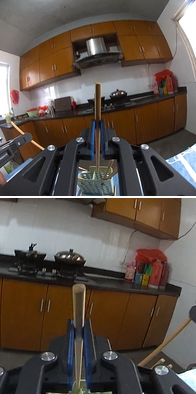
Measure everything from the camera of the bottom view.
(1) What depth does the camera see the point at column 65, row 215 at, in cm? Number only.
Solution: 173.7
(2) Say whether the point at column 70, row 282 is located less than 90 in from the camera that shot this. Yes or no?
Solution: Yes.
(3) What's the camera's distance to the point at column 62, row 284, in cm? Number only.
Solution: 136.3
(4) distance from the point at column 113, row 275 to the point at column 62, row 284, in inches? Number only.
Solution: 37.3
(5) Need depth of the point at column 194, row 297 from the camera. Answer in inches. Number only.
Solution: 68.2
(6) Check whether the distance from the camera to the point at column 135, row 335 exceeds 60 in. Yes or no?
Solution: Yes.
